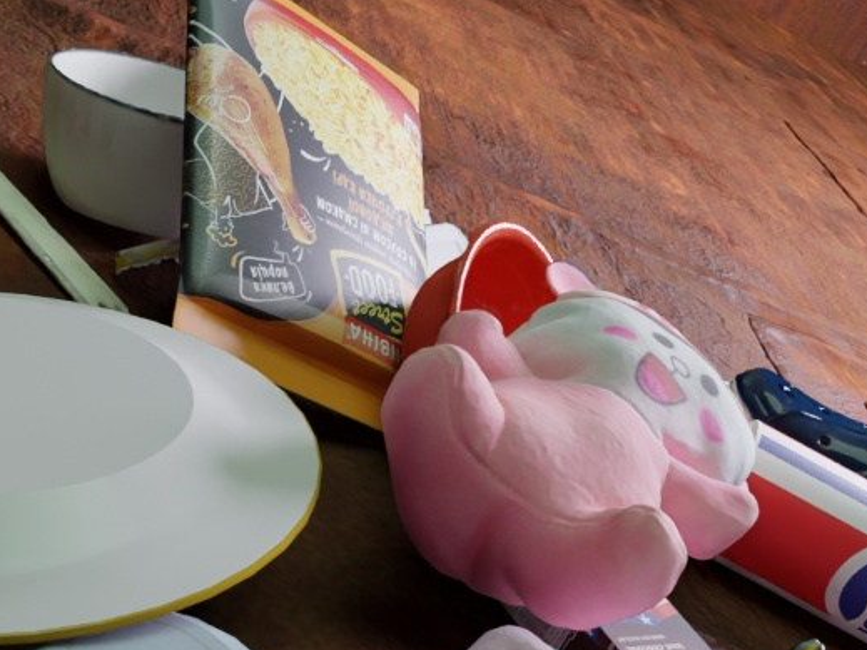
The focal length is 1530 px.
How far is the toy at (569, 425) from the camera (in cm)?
61.7
